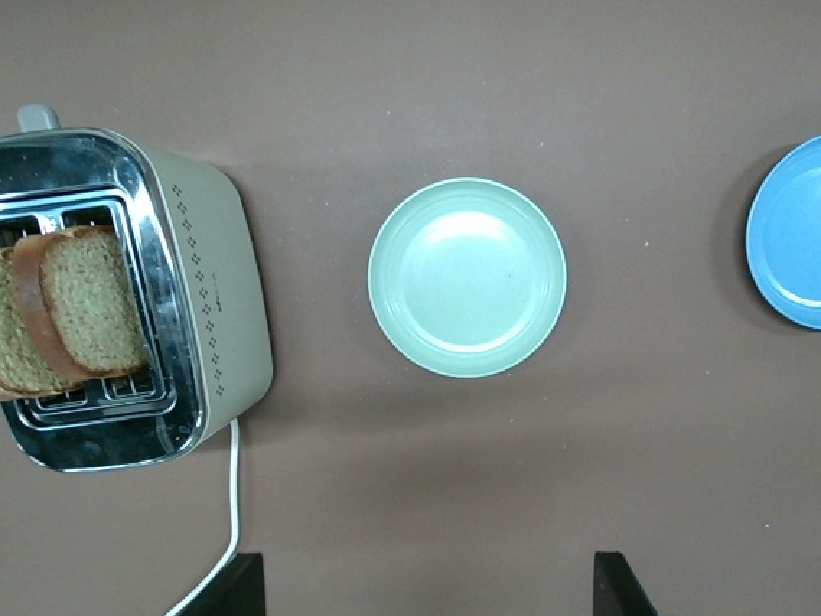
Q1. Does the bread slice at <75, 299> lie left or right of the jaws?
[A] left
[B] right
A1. [A]

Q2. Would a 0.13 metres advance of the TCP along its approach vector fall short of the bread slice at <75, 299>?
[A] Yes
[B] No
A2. [A]

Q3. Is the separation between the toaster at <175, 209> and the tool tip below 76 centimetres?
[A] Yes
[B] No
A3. [A]

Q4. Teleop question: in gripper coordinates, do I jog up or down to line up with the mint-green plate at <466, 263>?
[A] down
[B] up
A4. [B]

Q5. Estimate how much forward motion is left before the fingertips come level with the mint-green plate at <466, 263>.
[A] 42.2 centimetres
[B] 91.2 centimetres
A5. [A]

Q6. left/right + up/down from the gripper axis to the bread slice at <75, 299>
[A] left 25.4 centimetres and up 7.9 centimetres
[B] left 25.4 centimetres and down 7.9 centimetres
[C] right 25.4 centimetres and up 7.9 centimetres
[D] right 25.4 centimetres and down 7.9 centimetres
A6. [A]

